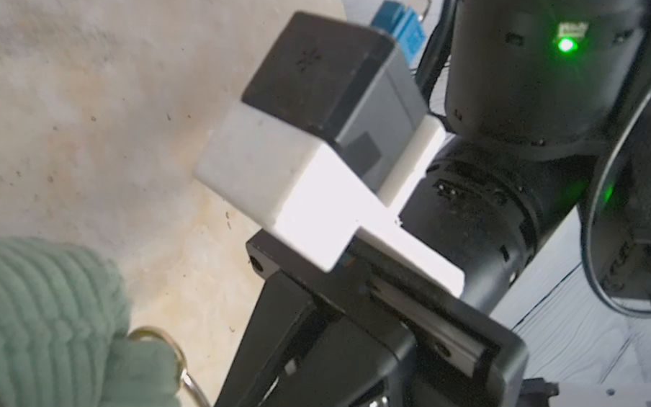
> Give me the depth of point column 326, row 53. I need it in inches. Just the number.
4.2
> If I'm looking through this camera, how far away is point column 279, row 295? I need it in inches. Just the number.
6.5
> Tell me: point column 150, row 68 or point column 350, row 371, which is nearer the camera?
point column 350, row 371
> Please tell me the depth of point column 528, row 252 as seen from the camera. I need it in inches. Just the number.
7.7
> Need depth of point column 272, row 112 from the camera. I need it in inches. Just the number.
4.2
> Point column 150, row 68 and point column 57, row 101: distance? I need it in inches. Just the number.
3.1
> Guess how far point column 57, row 101 is from the lens. I need it in inches. Just the number.
8.9
